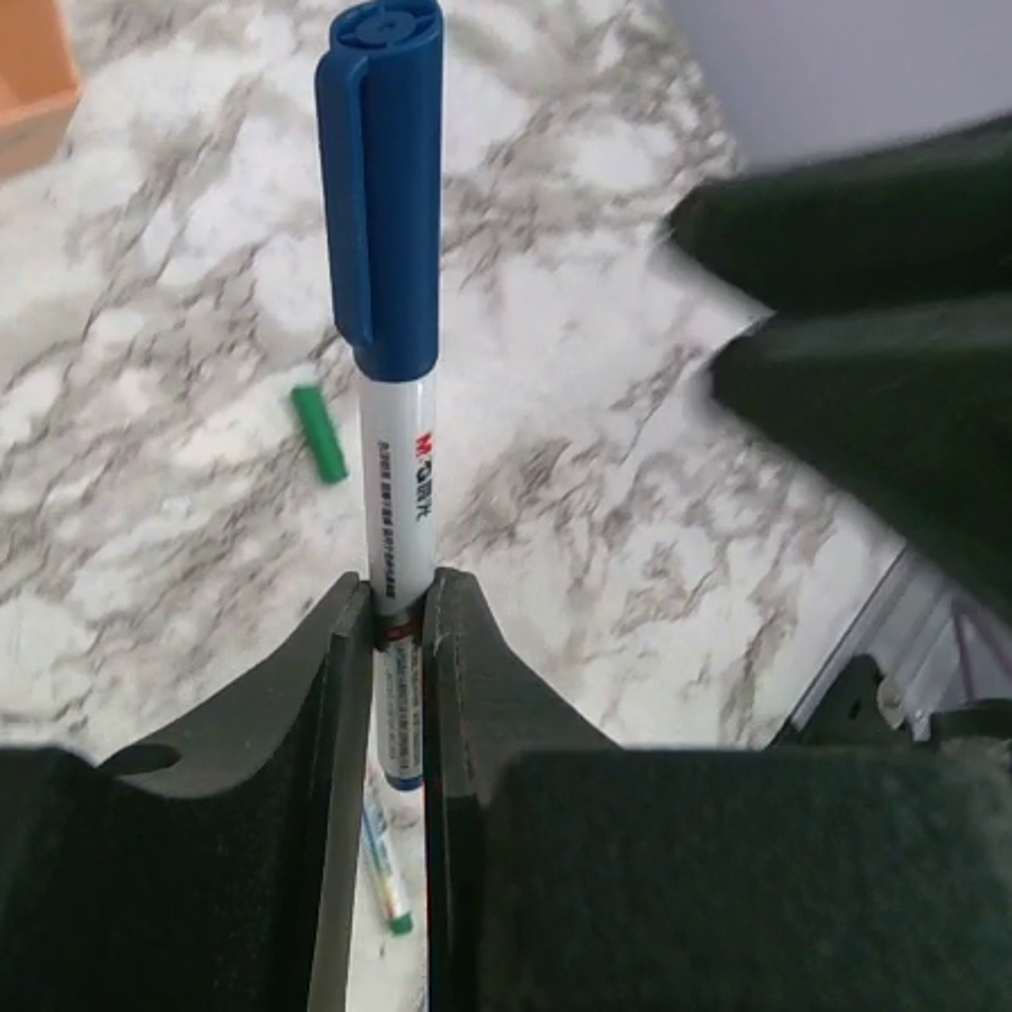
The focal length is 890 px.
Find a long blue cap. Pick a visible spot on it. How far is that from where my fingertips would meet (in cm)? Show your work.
Where the fingertips would meet: pixel (401, 592), depth ≈ 14.9 cm
Long blue cap: pixel (378, 75), depth ≈ 8.4 cm
Ahead = object depth - fingertip depth = 8.4 - 14.9 = -6.5 cm
Right of the fingertips ≈ 0.1 cm
Down from the fingertips ≈ -5.7 cm
Total distance = √(ahead² + right² + down²) = √((-6.5)² + 0.1² + (-5.7)²) = 8.6 cm
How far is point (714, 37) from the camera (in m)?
0.632
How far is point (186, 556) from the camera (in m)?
0.325
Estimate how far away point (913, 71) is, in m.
0.565
